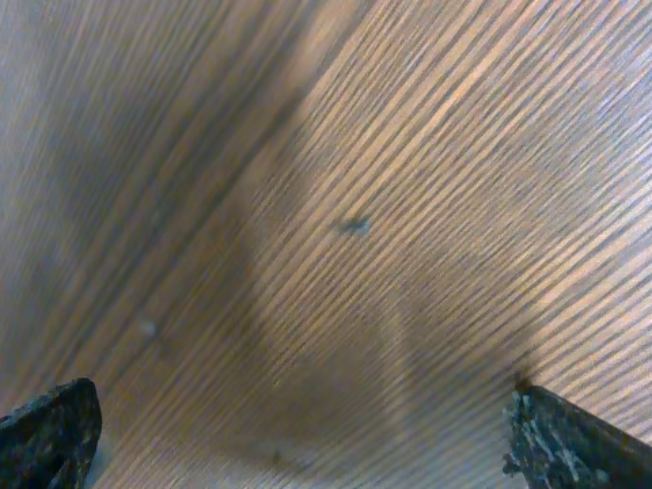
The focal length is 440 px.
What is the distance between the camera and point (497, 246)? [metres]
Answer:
~0.095 m.
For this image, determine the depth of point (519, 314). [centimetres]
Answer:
~9.6 cm.
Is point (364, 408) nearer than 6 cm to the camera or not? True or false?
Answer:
False.
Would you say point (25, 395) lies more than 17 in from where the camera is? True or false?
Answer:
False.
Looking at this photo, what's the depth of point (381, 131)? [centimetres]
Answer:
~10.0 cm.
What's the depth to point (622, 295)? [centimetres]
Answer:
~8.8 cm.
